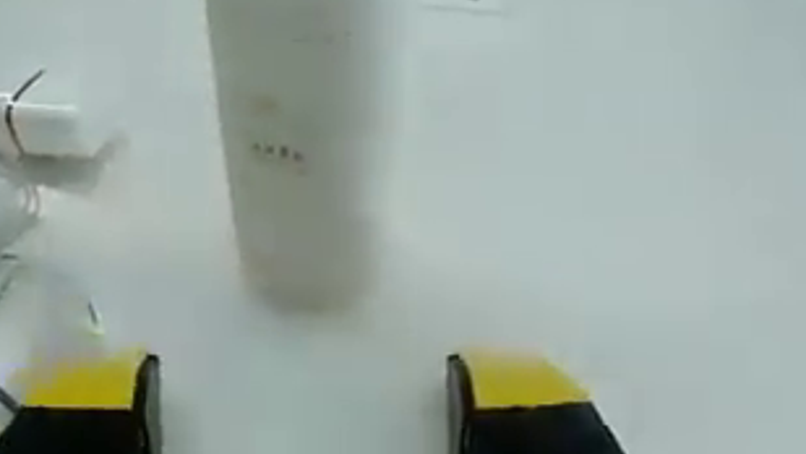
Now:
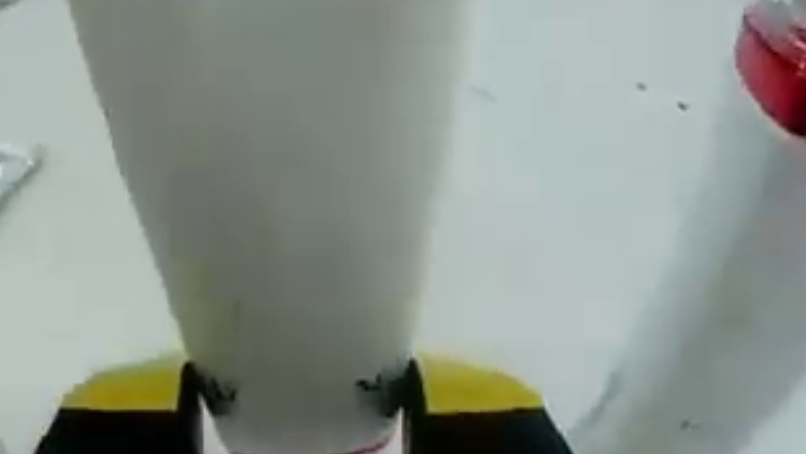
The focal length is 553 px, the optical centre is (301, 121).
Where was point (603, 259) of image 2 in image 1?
hidden
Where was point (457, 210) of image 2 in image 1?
[219, 71]
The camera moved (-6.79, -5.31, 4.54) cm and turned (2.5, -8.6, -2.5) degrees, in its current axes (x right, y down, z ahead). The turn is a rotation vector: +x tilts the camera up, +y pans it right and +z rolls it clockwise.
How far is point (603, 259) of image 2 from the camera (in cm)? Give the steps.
In image 1: hidden, so can't triangulate
Estimated depth ≈ 19.7 cm
